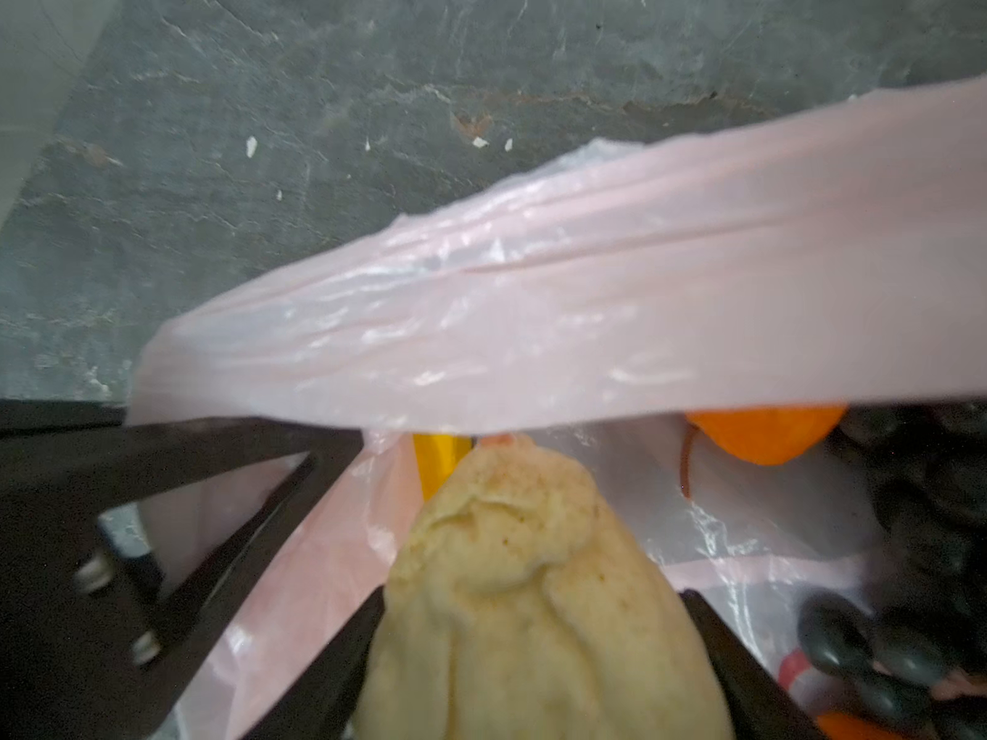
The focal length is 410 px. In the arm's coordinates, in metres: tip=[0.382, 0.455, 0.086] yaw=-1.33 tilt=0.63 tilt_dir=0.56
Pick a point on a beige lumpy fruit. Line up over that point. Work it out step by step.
Beige lumpy fruit: at (537, 609)
Where the gripper would land: (535, 607)
Gap right in the image ≈ 0.007 m
Gap up in the image ≈ 0.012 m
Image right, in the arm's axes = (cos(yaw), sin(yaw)) = (cos(-1.33), sin(-1.33)) = (0.238, -0.971)
Image up, in the arm's axes = (-sin(yaw), cos(yaw)) = (0.971, 0.238)
Move = gap right * image right + gap up * image up = 0.007 * (0.238, -0.971) + 0.012 * (0.971, 0.238) = (0.013, -0.004) m
Goal = tip + move = (0.382, 0.455) + (0.013, -0.004) = (0.395, 0.451) m
Distance to move = sqrt(0.013^2 + (-0.004)^2) = 0.014 m
Lined up already (within 0.02 m)? 0.014 < 0.02, so yes
